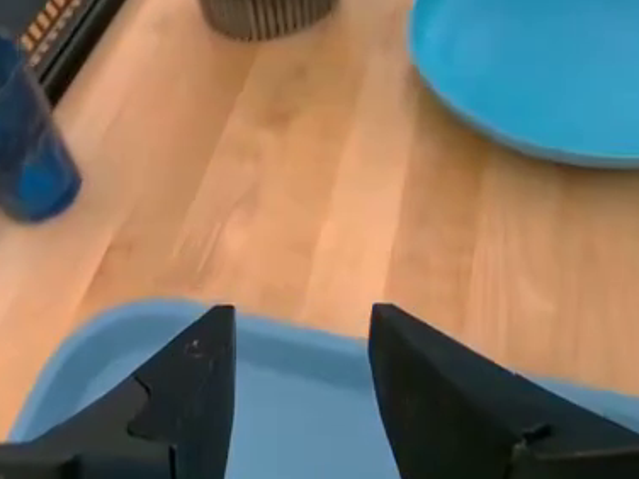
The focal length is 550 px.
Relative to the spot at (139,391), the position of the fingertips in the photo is higher.
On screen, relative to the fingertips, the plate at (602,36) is higher.
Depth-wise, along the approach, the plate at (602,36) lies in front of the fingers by 32.3 cm.
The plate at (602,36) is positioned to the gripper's right.
